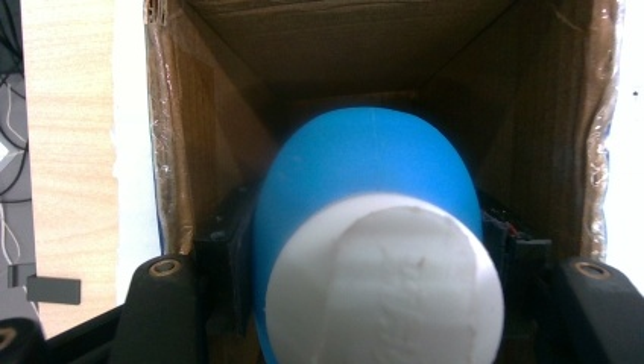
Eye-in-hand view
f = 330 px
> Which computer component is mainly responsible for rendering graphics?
The graphics processing unit (GPU)
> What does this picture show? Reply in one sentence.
A black gripper is holding a rounded blue object with a white end over an open cardboard box.
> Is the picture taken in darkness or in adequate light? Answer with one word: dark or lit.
Lit
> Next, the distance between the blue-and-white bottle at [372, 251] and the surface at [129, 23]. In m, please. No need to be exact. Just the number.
0.28
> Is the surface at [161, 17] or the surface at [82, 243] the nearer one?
surface at [161, 17]
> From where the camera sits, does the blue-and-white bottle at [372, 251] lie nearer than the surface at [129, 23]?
Yes
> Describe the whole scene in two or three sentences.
Seen from above, a black gripper holds a smooth blue object with a white end at an open brown cardboard box. The box has shiny clear tape along its edges. A light wood-grain surface is on the left, with some cables visible beyond it.
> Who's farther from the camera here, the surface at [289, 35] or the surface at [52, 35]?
surface at [52, 35]
